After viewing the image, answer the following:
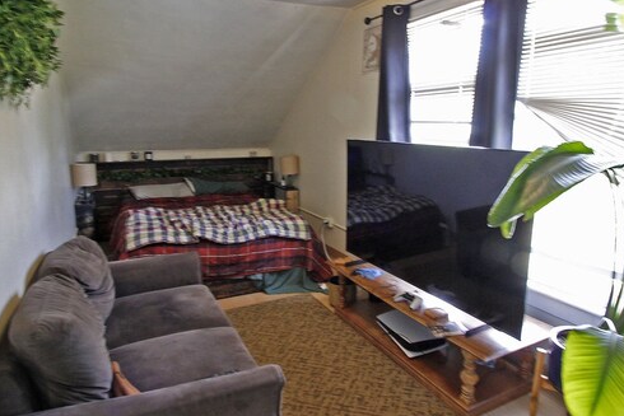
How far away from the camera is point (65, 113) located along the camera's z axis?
13.3ft

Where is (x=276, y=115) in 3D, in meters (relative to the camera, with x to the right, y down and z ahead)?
(-0.43, -1.20, 5.11)

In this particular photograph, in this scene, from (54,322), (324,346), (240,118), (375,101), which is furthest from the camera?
(240,118)

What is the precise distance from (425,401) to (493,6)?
2.18 metres

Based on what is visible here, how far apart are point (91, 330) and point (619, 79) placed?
2.40 metres

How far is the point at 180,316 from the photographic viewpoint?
2.15 meters

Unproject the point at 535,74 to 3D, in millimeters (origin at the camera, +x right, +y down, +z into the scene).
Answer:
(1235, -739, 2072)

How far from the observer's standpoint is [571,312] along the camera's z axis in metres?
2.03

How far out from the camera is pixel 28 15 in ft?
5.33

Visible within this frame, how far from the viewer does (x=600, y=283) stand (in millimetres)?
1917

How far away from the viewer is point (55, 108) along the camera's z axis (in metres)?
3.41

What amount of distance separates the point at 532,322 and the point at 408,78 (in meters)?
1.90

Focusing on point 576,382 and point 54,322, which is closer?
point 576,382

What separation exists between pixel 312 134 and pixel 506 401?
3.27m

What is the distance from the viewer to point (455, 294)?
81.1 inches

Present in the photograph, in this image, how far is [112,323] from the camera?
2096 millimetres

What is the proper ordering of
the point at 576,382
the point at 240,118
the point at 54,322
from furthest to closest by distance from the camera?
the point at 240,118
the point at 54,322
the point at 576,382

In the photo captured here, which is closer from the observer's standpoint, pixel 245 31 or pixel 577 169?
pixel 577 169

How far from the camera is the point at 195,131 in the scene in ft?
16.8

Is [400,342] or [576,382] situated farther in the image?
[400,342]

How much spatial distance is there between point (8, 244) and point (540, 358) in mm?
2334

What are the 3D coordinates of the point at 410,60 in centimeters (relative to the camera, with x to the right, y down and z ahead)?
(76, -114, 297)

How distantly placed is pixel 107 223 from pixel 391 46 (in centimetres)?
398
